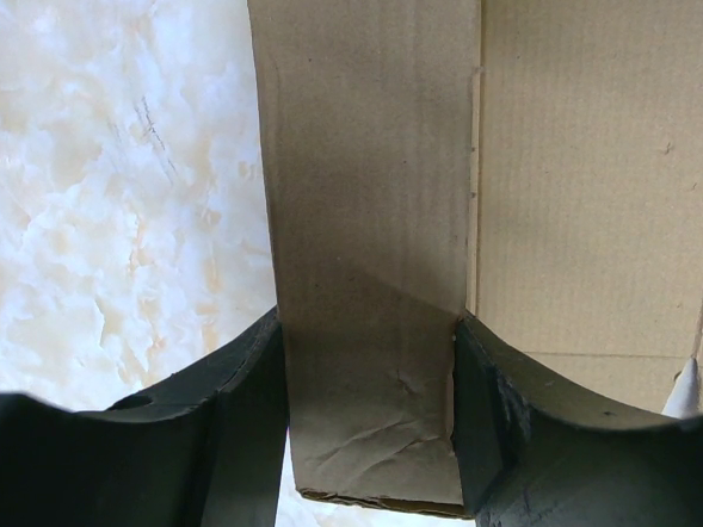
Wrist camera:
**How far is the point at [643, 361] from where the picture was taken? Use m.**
approx. 0.195 meters

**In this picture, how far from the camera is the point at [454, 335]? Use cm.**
approx. 12.1 centimeters

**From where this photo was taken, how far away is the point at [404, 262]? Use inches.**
approx. 4.6 inches

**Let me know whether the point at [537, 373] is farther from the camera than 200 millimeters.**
no

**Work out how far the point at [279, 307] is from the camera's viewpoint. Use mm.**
approx. 122 millimeters

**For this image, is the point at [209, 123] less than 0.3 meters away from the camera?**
yes

